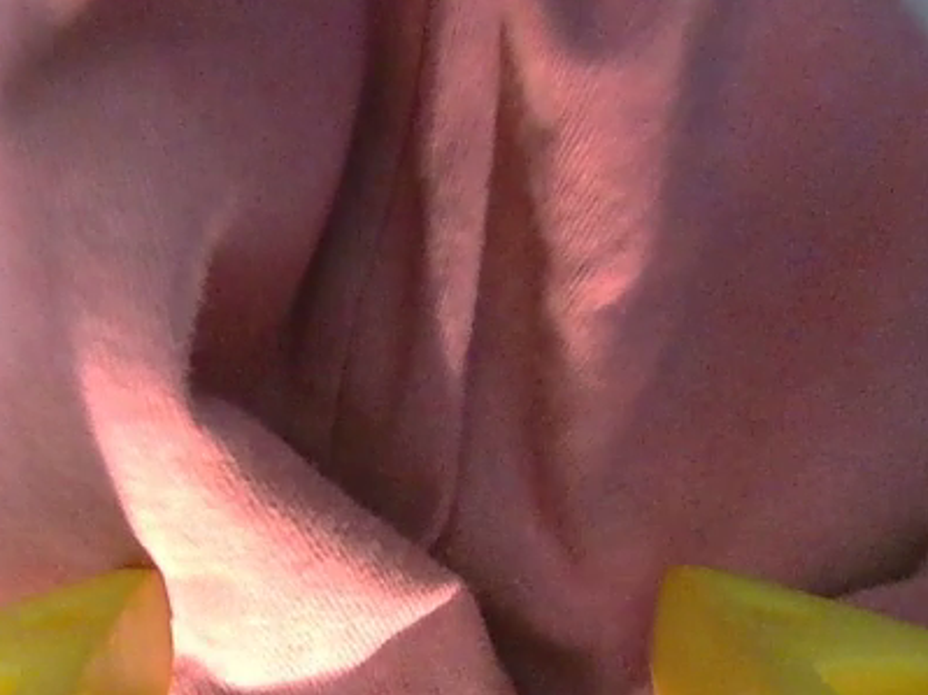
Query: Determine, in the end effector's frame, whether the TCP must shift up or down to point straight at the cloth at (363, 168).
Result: Up
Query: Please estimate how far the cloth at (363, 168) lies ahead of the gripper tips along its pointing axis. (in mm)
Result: ~52 mm
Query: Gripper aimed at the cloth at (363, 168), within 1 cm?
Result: No
